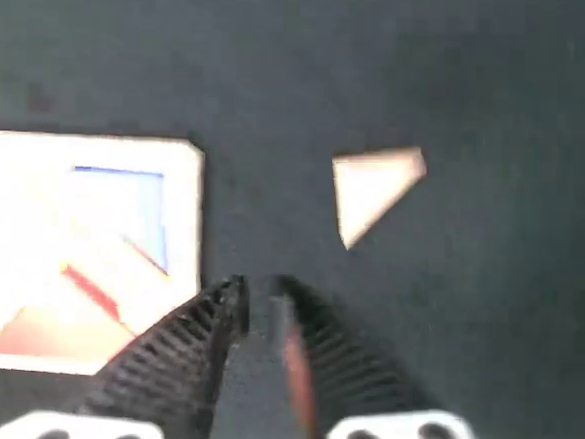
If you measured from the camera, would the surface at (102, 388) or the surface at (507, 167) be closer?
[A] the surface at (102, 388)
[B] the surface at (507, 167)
[A]
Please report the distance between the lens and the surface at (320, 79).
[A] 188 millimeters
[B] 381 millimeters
[A]
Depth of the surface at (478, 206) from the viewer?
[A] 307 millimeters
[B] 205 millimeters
[B]
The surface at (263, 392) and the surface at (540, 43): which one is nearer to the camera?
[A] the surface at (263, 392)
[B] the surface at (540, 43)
[B]
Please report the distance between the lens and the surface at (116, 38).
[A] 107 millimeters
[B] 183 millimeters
[B]
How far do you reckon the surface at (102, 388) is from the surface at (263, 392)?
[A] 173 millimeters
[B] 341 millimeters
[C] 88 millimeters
[A]
